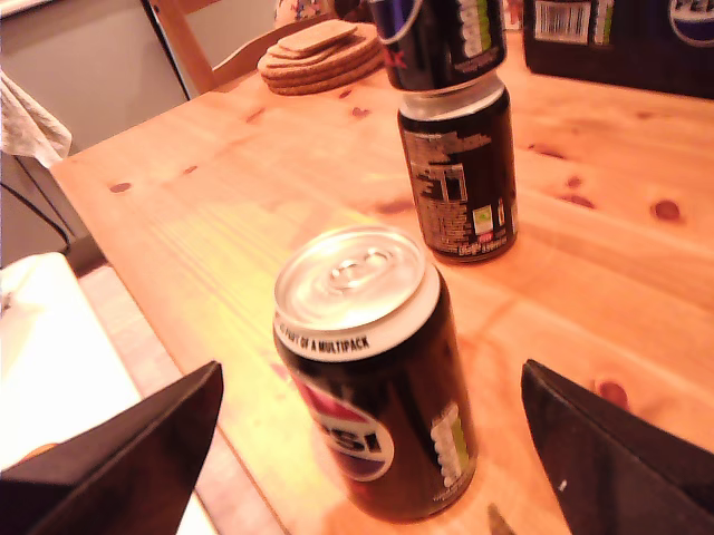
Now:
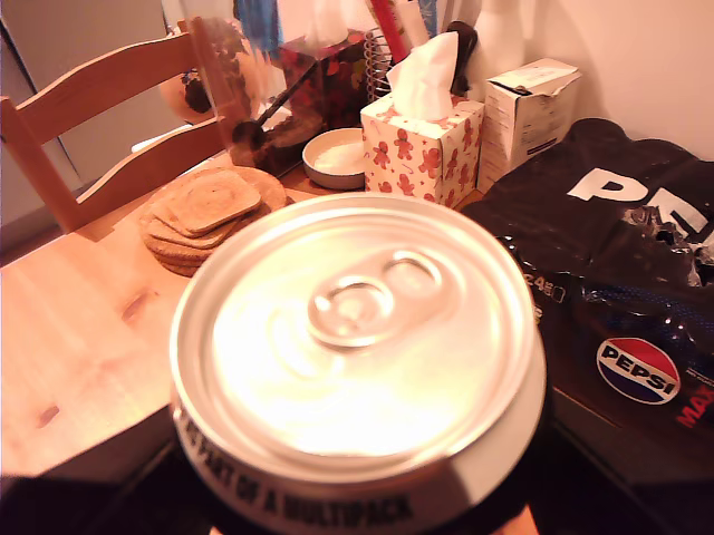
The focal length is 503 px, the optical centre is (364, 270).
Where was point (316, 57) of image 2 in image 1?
out of view
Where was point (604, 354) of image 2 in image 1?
[677, 7]
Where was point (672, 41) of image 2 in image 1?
out of view
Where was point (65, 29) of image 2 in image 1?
[202, 20]
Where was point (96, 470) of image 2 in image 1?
on the gripper
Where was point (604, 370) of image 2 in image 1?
[679, 27]
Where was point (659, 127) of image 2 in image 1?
out of view
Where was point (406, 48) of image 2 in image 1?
out of view
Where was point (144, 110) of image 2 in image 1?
hidden
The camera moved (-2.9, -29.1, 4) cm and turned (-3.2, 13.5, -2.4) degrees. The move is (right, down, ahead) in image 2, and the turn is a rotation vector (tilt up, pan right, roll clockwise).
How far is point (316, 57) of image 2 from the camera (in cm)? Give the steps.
Same point in image 1: out of view, so can't triangulate
Depth ≈ 73.1 cm
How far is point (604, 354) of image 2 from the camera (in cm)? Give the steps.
Same point in image 1: (677, 7)
Lens distortion: small
With the camera's turn undone = (677, 7) rotated by (3.2, -13.5, 2.4) degrees = (547, 12)
Disparity in y = 12 - 354 = -342 px
Pixels from centre = 12 - 270 = -258 px
Depth = (focal length × move down - pixels from centre × move ahead) / disparity = (503 × (-29.1) - (-258) × 4) / (-342) = (-14637.3 - (-1032)) / (-342) = -13605.3 / (-342) = 39.8 cm
